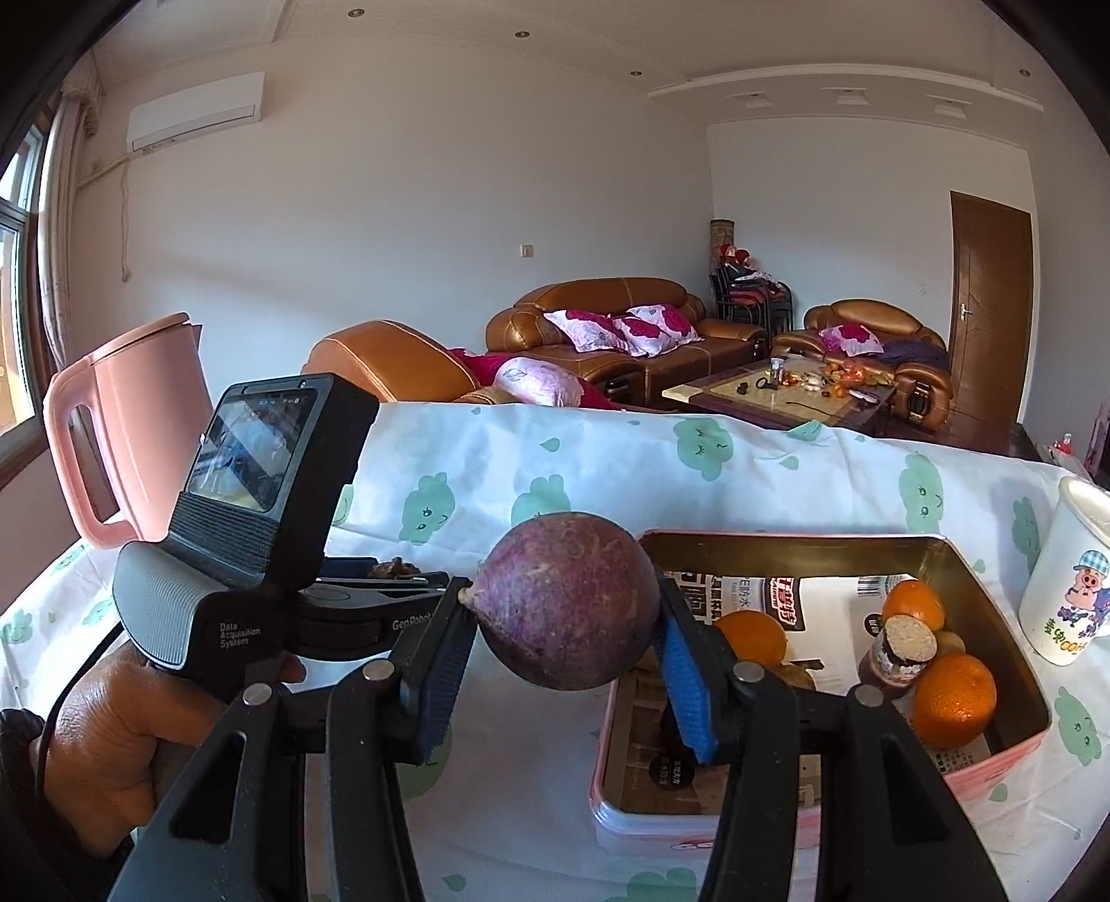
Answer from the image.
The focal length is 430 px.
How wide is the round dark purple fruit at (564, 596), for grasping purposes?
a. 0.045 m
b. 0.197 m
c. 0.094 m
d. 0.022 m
a

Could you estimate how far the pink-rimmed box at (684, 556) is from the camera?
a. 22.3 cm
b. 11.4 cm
a

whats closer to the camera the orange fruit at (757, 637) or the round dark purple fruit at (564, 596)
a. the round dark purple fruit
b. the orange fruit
a

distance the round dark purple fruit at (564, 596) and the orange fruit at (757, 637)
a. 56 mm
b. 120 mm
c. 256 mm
b

